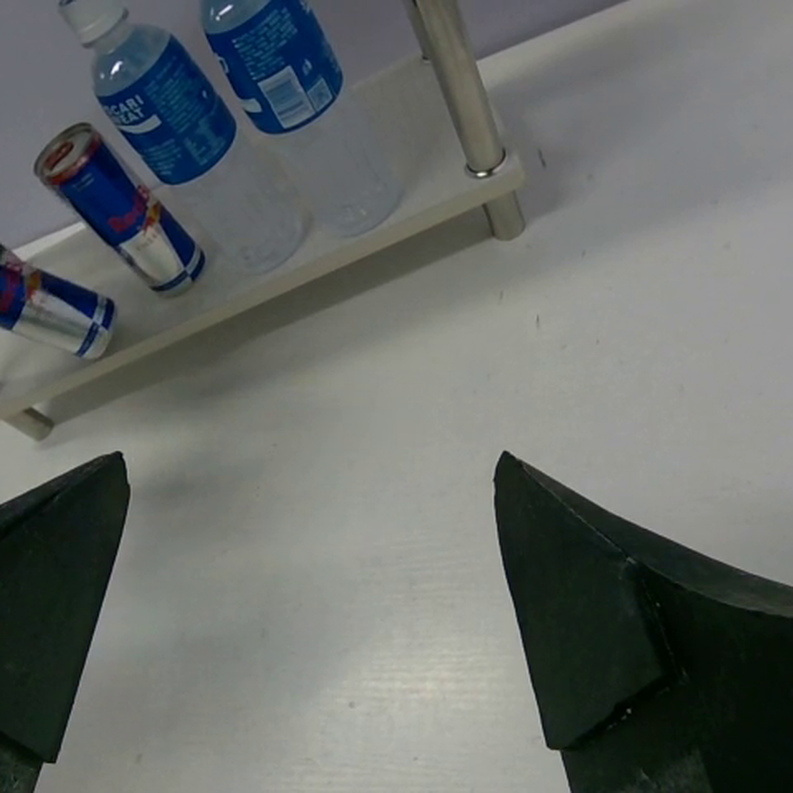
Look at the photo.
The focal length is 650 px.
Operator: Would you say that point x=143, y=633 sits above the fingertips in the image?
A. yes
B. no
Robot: B
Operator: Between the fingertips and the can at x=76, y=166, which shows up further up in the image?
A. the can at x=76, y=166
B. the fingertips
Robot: A
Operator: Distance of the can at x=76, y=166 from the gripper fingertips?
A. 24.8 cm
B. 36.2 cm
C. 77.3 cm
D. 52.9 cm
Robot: B
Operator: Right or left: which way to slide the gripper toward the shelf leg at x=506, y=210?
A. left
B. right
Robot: B
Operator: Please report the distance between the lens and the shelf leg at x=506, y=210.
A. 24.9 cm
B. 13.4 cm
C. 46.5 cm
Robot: C
